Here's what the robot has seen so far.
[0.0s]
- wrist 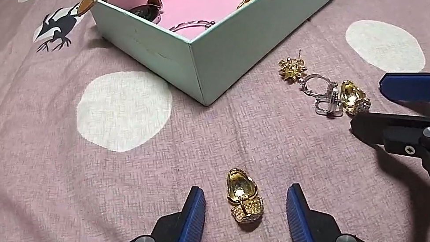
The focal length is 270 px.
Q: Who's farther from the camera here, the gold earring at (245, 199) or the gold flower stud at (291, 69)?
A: The gold flower stud is further away.
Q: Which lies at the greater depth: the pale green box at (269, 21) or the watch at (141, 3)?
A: The watch is further.
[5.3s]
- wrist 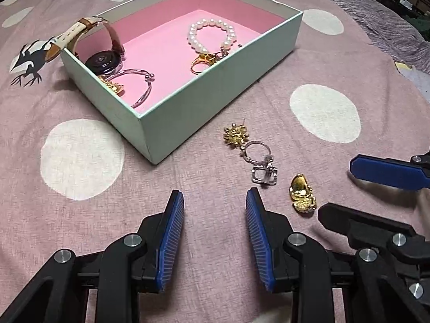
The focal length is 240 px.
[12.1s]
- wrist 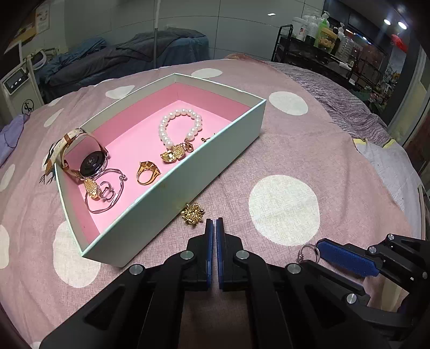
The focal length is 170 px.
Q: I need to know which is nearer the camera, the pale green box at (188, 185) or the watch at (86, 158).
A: The pale green box is nearer the lens.
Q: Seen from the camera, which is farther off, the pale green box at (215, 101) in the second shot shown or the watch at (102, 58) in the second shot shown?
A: Farther: the watch
